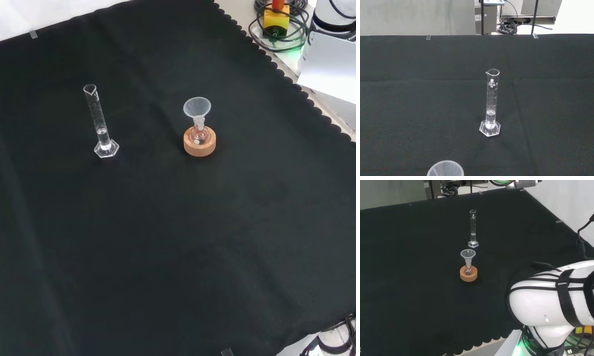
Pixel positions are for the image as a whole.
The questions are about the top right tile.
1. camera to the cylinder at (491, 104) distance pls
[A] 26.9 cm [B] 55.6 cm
B
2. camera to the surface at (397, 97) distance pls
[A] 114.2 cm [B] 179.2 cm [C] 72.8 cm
C
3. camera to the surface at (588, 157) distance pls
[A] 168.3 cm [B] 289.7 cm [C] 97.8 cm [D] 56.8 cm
D
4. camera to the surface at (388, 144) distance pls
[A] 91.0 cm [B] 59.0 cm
B
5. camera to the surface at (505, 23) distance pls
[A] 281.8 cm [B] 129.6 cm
A
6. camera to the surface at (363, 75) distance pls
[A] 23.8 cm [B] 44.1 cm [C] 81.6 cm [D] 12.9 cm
C
